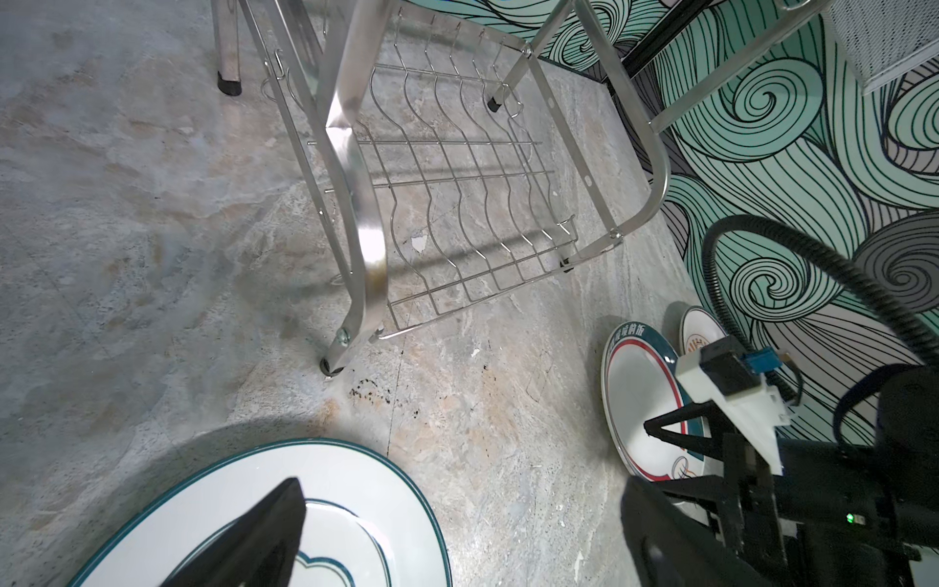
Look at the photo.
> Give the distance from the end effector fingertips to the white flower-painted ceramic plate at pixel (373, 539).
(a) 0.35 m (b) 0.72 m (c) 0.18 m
(c)
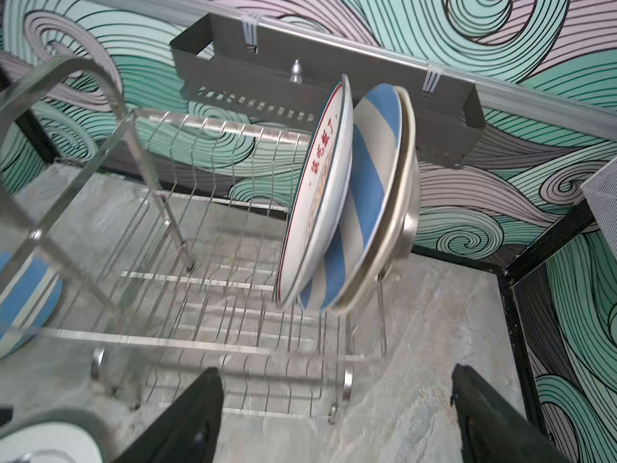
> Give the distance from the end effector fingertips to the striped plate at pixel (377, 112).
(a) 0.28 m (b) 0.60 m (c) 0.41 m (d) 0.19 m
(d)
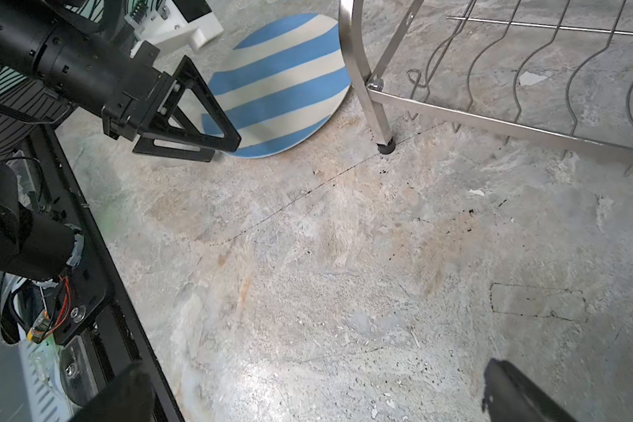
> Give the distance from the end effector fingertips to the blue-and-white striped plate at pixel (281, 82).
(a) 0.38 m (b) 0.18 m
(a)
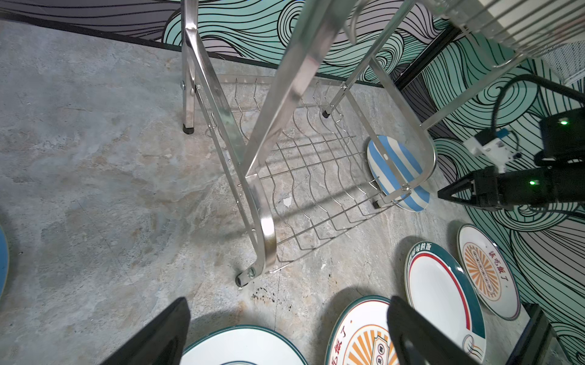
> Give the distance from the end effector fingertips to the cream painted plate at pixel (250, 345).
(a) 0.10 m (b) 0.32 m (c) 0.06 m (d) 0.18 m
(d)
